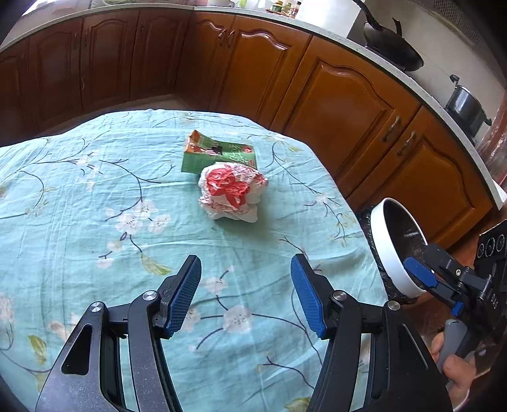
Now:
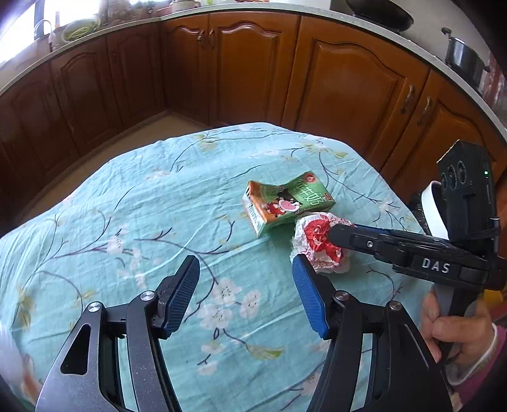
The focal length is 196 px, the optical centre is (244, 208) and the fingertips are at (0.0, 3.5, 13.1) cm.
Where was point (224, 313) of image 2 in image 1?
[136, 223]
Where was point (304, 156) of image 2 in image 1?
[259, 141]
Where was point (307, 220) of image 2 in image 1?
[212, 167]
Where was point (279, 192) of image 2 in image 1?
[213, 146]
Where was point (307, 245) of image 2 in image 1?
[206, 189]
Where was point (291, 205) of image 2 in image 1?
[213, 153]
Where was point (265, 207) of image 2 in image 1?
[192, 145]
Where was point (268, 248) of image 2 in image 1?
[192, 190]
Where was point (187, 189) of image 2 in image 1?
[151, 138]
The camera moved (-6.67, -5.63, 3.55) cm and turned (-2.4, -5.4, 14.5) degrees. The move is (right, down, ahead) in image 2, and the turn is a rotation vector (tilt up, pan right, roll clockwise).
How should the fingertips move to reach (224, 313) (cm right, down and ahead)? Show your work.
Match in image 1: (136, 223)
Lens distortion: too large to triangulate
Estimated depth ≈ 14.6 cm
Right of the camera ≈ -1.6 cm
Down from the camera ≈ 8.8 cm
From the fingertips = (right, down, depth) − fingertips = (-1.6, 8.8, 14.6) − (0.0, 3.5, 13.1) = (-1.6, 5.3, 1.5) cm
Would closing now pinch that exact spot? no
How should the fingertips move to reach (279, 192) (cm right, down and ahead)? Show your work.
Match in image 1: (213, 146)
Lens distortion: small
With the camera's turn undone = (213, 146) rotated by (2.4, 5.4, -14.5) degrees = (216, 145)
Parallax in x = 216 − 279 = -63 px
Pixels from centre = 216 − 244 = -28 px
Depth = (focal length × move right − pixels from centre × move ahead) ÷ parallax = (196 × (-6.67) − (-28) × 3.55) ÷ (-63) = (-1307.32 − (-99.4)) ÷ (-63) = -1207.92 ÷ (-63) = 19.2 cm
Right of the camera = (x − centre x) × depth ÷ focal length = (279 − 244) × 19.2 ÷ 196 = 3.4 cm
Down from the camera = (y − centre y) × depth ÷ focal length = (192 − 208) × 19.2 ÷ 196 = -1.6 cm
From the fingertips = (right, down, depth) − fingertips = (3.4, -1.6, 19.2) − (0.0, 3.5, 13.1) = (3.4, -5.1, 6.1) cm
Would closing now pinch that exact spot? no
